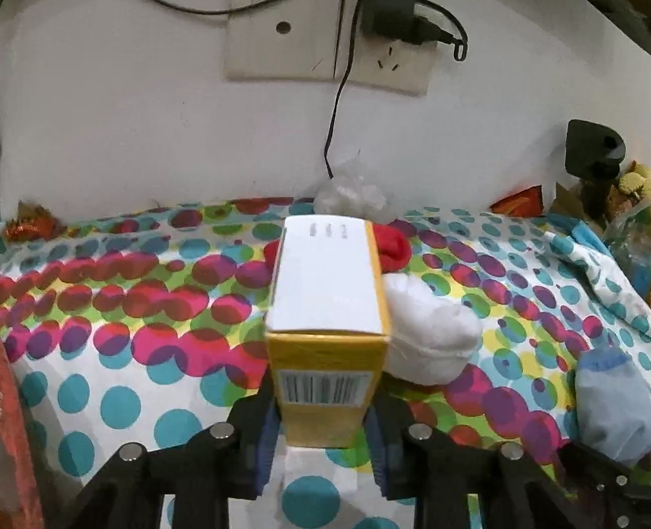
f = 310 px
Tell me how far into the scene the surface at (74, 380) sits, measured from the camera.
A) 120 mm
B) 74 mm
A
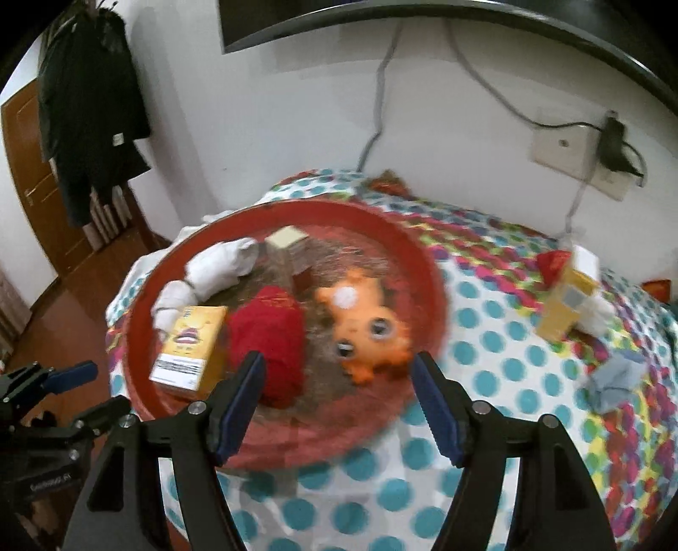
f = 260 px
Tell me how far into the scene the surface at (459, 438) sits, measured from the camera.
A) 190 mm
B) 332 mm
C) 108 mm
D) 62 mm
D
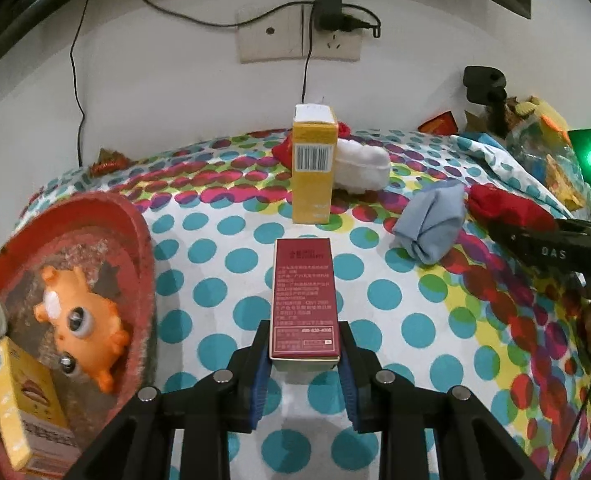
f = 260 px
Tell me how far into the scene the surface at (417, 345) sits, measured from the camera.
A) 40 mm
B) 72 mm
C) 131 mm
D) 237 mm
C
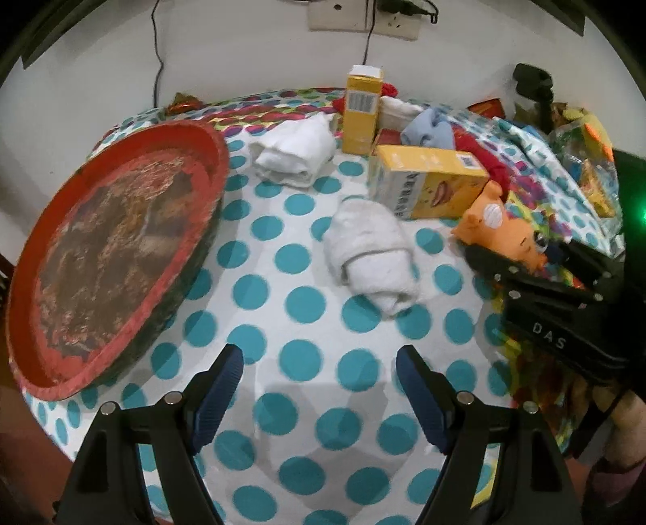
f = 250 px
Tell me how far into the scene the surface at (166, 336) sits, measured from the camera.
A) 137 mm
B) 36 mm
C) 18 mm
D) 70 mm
A
